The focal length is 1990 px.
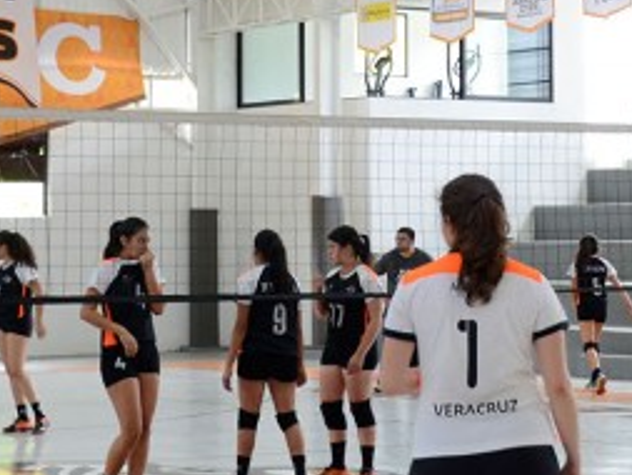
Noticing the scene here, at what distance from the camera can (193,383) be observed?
24.2m

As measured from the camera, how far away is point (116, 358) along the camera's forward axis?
1104cm

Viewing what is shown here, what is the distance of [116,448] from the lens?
11.3 metres

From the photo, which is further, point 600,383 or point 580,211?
point 580,211

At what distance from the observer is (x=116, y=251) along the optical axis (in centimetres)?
1135

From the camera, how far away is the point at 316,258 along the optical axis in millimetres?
29374

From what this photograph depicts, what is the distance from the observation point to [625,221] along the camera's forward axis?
2690 centimetres

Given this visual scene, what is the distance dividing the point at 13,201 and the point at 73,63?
229cm

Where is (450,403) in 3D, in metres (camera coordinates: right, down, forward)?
(0.39, 0.47, 5.67)

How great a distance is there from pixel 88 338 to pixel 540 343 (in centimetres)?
2634

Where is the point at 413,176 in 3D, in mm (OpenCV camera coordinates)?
(1427, -895, 29032)

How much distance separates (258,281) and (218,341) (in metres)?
20.8

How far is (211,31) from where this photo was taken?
1266 inches

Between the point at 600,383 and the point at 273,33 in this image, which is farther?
the point at 273,33

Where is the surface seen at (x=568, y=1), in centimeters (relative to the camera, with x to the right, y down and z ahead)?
(384, -359, 3011)

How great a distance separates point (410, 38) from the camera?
1202 inches

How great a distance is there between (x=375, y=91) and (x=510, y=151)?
249cm

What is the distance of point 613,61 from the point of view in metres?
30.3

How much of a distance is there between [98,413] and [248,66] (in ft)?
45.1

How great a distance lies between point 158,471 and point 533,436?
8575 mm
